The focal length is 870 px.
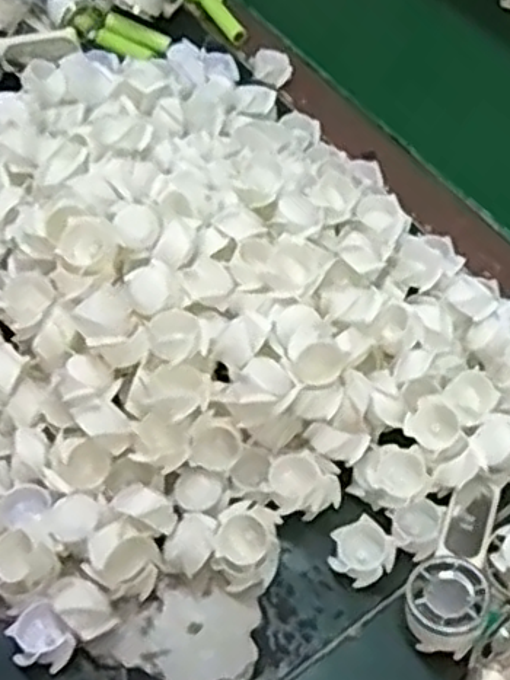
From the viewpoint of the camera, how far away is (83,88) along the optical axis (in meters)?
0.594

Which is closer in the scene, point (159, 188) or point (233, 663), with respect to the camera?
point (233, 663)

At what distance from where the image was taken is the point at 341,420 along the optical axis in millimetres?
447

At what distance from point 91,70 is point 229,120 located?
9.5 cm

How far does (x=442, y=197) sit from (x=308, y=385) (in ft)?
0.752

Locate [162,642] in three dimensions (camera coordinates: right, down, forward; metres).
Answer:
(-0.043, 0.146, 0.429)

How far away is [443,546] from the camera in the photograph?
421 millimetres

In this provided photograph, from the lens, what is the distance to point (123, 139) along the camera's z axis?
516 mm

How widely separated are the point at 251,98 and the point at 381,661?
384 millimetres

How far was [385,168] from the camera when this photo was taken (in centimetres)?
60.9

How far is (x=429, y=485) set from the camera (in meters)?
0.438

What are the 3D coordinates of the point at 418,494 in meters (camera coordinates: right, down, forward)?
(0.084, 0.079, 0.437)

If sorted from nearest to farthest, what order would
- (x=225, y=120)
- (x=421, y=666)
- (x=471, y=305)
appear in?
(x=421, y=666), (x=471, y=305), (x=225, y=120)

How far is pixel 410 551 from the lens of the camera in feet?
1.424

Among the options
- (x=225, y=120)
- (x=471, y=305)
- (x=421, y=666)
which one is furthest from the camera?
(x=225, y=120)

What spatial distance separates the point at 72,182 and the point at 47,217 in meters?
0.040

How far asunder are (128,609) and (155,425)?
89 mm

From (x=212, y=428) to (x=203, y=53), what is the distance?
1.098ft

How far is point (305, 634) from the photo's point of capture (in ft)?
1.393

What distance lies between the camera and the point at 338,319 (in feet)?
1.467

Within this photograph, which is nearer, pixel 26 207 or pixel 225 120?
pixel 26 207

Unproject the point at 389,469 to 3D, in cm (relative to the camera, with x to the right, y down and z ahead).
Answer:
(6.9, 6.6, 44.0)

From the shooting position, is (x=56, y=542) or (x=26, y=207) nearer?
(x=56, y=542)
